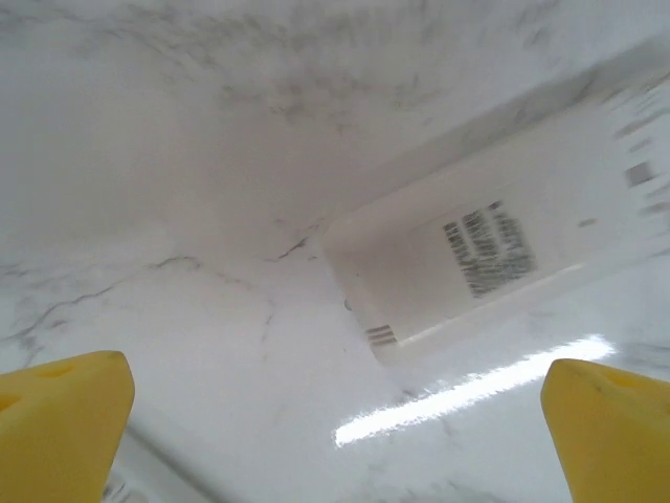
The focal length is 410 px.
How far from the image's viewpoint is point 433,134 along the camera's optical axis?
13.6cm

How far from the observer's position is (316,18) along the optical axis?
13.1cm

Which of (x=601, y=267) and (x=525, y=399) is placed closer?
(x=601, y=267)

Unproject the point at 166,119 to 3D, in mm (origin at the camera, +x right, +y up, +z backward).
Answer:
(-56, 43, -136)

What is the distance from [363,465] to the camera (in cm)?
15.7

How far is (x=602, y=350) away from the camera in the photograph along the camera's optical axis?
148 mm

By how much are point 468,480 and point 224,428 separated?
96mm

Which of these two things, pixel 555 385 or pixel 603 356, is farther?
pixel 603 356

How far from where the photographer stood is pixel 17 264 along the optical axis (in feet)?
0.475

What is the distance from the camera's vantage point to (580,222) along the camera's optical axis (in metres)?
0.123

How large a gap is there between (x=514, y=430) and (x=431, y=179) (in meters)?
0.101

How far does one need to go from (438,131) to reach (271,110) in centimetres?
5.6

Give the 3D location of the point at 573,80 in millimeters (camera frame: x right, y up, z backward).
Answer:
(79, 56, -133)

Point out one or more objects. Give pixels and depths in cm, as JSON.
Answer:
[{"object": "remote control", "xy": [461, 252], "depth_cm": 12.5}]

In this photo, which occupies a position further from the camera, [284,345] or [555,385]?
[284,345]

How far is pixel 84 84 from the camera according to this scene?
0.134 m

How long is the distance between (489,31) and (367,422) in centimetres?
14.2

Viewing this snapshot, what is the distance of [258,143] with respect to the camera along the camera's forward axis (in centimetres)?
13.7
